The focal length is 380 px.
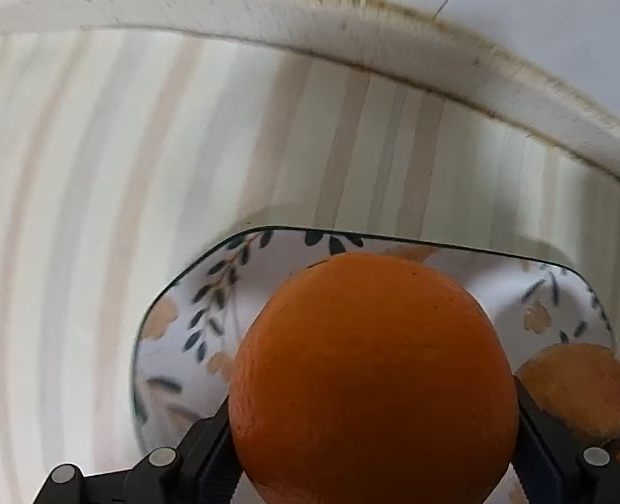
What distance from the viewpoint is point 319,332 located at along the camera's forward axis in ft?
0.233

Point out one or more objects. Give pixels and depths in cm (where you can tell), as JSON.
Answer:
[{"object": "tabletop", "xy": [37, 244]}, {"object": "orange", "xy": [375, 403], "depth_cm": 6.3}]

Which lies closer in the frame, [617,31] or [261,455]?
[261,455]

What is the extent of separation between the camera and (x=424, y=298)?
0.073 m

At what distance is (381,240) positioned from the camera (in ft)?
0.550

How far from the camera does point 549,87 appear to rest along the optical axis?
0.554ft

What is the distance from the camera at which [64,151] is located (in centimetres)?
17.7

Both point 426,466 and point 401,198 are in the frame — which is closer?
point 426,466

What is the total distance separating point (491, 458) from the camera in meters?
0.063

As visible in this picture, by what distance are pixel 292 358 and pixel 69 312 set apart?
0.163m

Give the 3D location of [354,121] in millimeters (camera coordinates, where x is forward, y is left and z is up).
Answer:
(197, -23, 72)

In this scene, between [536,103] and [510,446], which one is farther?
[536,103]

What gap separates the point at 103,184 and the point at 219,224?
0.071 meters

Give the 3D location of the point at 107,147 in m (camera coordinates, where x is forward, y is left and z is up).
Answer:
(0.180, 0.113, 0.058)

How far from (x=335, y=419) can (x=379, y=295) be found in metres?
0.025

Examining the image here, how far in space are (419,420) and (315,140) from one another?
6.35 inches

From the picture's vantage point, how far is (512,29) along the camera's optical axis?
0.145 meters

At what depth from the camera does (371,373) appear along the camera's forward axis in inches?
2.55
